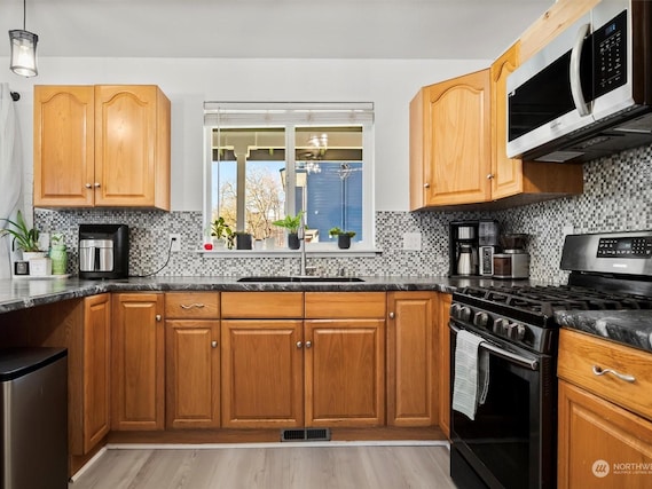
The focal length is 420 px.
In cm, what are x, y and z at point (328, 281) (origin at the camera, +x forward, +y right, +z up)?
(276, 1, -24)

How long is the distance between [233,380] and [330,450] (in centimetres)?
66

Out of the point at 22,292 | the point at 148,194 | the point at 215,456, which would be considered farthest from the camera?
the point at 148,194

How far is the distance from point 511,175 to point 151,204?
2114 millimetres

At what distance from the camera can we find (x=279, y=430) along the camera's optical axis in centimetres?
240

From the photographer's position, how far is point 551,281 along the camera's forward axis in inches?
94.3

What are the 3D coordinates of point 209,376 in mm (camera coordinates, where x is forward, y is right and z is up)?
(2337, -651, -733)

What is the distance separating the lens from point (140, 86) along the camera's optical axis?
267cm

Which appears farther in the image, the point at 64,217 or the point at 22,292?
the point at 64,217

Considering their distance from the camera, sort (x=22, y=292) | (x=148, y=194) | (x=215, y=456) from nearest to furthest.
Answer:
(x=22, y=292), (x=215, y=456), (x=148, y=194)

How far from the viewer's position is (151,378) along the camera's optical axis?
2325 millimetres

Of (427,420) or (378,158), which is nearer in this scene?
(427,420)

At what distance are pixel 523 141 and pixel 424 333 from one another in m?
1.12

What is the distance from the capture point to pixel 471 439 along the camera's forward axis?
1.80m

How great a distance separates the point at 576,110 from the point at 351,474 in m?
1.87

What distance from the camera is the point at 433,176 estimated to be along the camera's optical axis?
2.67 meters

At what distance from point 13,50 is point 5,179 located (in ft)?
3.79

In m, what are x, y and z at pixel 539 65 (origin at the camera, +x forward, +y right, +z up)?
(1.83, 0.90, 0.76)

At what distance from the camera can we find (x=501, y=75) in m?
2.29

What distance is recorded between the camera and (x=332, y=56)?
9.88 feet

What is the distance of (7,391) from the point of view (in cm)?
140

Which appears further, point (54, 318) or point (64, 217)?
point (64, 217)

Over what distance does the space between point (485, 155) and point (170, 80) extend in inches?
86.6
